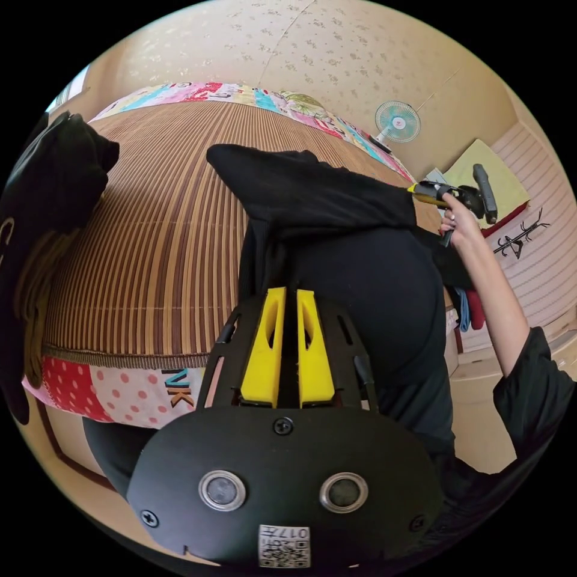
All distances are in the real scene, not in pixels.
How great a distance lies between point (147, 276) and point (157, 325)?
51 millimetres

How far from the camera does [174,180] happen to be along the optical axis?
0.180m

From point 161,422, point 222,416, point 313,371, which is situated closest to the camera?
point 222,416

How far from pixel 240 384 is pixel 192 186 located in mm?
260

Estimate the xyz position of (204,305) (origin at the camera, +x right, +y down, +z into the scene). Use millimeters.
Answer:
(-82, 10, 149)

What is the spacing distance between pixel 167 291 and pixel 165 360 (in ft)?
0.211

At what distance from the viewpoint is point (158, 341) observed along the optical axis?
120mm

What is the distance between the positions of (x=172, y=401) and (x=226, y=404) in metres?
0.118

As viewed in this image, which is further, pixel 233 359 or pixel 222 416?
pixel 233 359

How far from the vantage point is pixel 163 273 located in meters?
0.140

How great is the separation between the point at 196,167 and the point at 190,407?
32.8 cm

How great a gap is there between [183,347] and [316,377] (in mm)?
122

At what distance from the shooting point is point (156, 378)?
0.363 ft

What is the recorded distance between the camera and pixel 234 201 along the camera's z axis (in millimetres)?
208

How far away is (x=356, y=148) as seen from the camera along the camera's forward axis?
2.142 feet

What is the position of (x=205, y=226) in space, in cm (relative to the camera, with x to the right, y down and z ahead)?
(-10.1, -8.0, 17.8)

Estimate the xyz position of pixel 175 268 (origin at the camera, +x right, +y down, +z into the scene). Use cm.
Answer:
(-11.7, -2.6, 14.8)

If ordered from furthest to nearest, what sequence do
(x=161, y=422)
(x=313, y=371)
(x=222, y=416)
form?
(x=161, y=422) > (x=313, y=371) > (x=222, y=416)

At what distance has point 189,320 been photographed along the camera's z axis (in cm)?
13.8

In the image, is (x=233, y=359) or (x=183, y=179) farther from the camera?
(x=183, y=179)

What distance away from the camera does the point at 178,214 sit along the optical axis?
0.547 feet

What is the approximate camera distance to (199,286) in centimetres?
15.3
